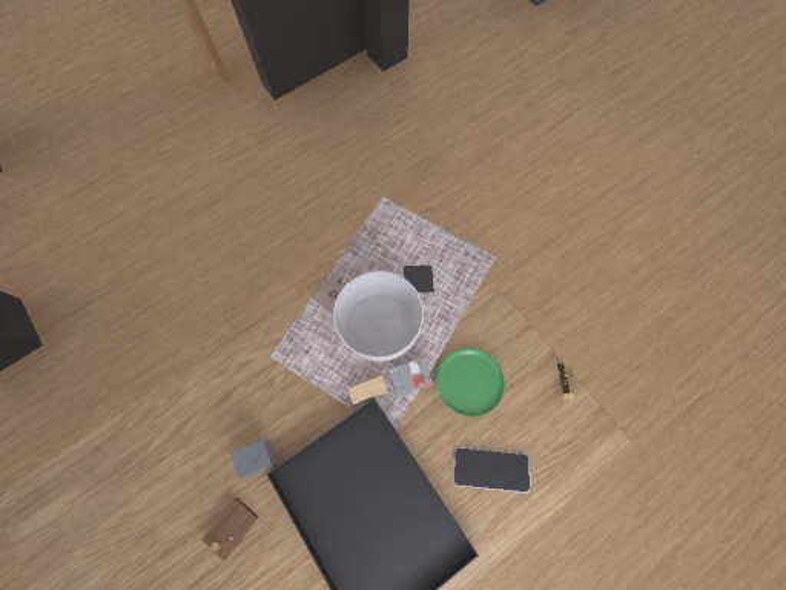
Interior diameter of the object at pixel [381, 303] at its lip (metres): 0.169
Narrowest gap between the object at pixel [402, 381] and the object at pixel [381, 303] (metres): 0.016
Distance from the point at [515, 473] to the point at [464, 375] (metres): 0.207
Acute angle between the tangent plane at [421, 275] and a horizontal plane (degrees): 0
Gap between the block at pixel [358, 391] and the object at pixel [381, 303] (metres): 0.028
